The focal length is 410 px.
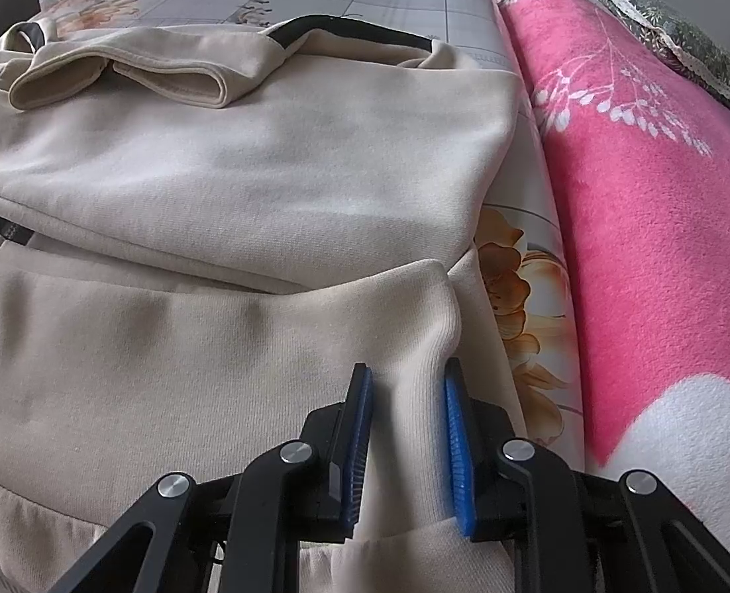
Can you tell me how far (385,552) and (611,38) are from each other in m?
0.528

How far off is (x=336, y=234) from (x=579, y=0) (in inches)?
22.11

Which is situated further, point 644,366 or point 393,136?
point 393,136

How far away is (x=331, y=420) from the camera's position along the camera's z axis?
3.78 inches

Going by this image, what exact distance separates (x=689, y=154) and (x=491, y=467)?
1.046 ft

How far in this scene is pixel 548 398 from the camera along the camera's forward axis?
5.46 inches

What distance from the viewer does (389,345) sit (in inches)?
5.12

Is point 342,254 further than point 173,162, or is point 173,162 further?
point 173,162

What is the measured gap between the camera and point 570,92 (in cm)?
26.9

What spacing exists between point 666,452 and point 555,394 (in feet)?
0.186

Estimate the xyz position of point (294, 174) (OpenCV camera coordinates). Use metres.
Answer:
(-0.030, -0.051, 0.164)

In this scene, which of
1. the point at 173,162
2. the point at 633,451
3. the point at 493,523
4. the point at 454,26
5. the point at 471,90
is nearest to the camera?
the point at 493,523

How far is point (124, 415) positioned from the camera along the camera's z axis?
119mm

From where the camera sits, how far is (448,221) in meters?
0.153

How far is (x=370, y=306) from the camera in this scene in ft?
0.434

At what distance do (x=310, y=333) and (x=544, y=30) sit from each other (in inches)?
17.00

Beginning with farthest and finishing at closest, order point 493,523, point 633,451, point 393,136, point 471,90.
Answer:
1. point 471,90
2. point 393,136
3. point 633,451
4. point 493,523

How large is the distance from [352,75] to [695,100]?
0.452 metres

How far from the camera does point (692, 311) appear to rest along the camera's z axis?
0.149 metres

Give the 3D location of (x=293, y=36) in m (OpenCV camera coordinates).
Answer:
(-0.047, -0.156, 0.209)

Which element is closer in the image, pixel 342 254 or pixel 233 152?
pixel 342 254

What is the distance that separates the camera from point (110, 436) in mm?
115

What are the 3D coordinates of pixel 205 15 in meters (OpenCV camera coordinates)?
(-0.158, -0.260, 0.297)
